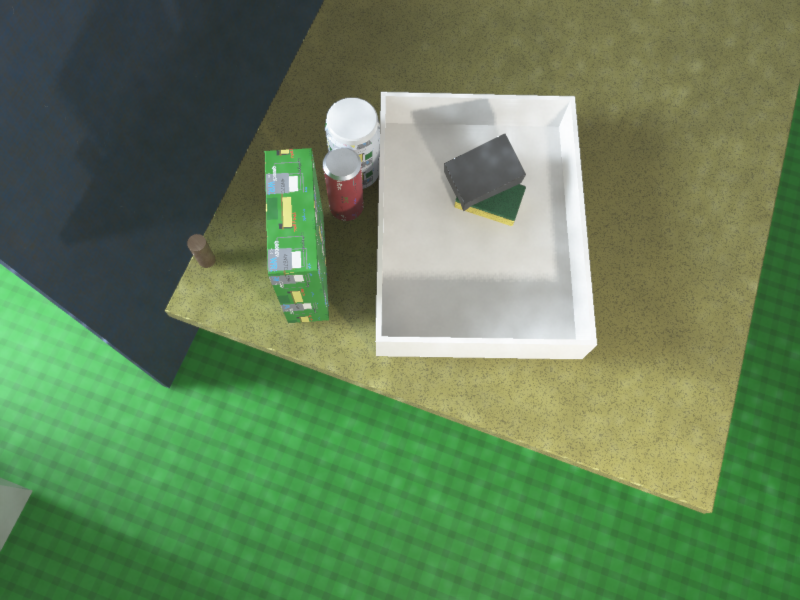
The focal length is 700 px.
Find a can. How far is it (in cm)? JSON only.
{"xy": [344, 183], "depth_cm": 96.9}
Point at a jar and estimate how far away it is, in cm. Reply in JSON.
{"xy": [356, 134], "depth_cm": 97.3}
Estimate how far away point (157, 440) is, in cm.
187.0
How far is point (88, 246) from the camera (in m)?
1.289
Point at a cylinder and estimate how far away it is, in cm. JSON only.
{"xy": [201, 250], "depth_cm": 99.6}
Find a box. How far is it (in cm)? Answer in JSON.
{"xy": [296, 235], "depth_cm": 86.0}
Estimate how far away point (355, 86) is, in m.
1.169
